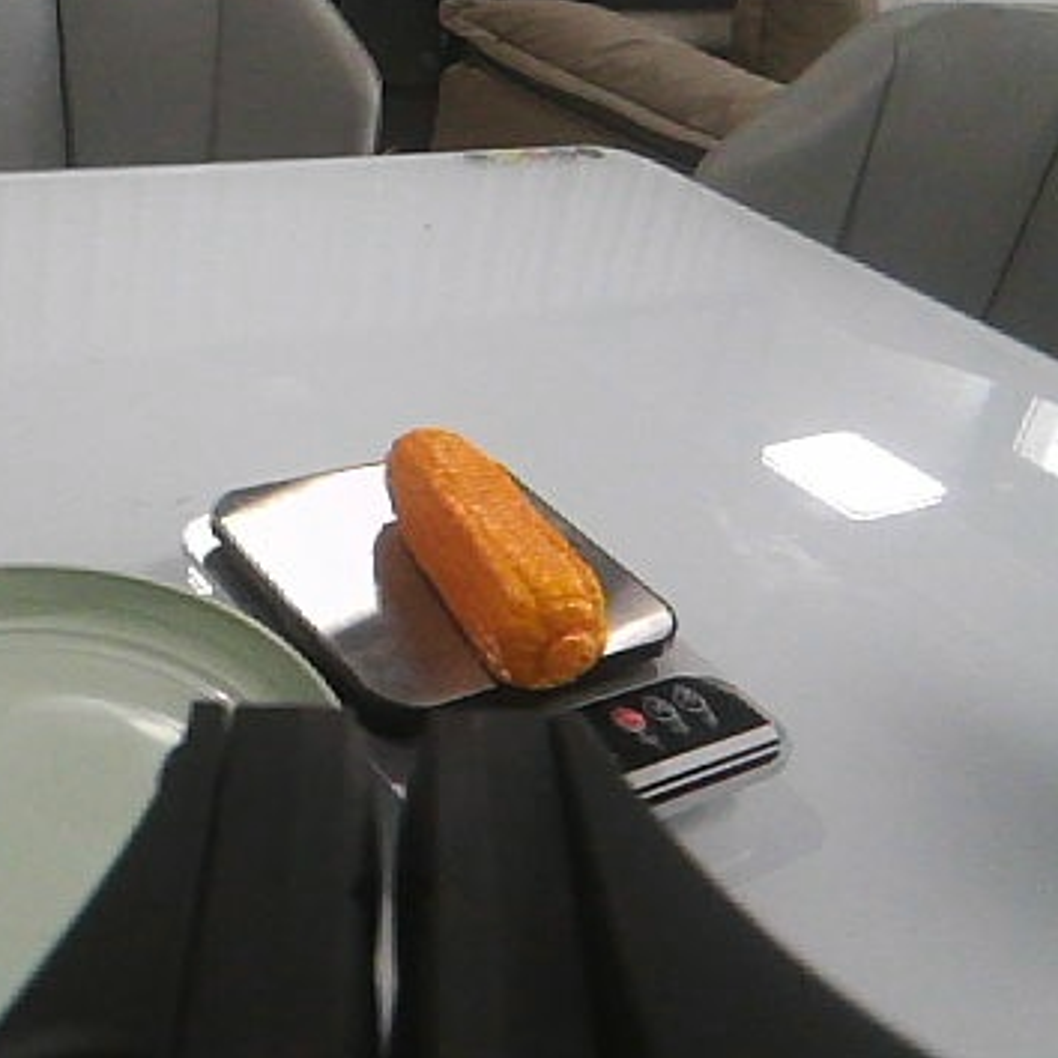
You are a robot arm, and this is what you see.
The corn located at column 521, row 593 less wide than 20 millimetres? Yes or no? No.
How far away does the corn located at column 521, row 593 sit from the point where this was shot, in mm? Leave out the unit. 476
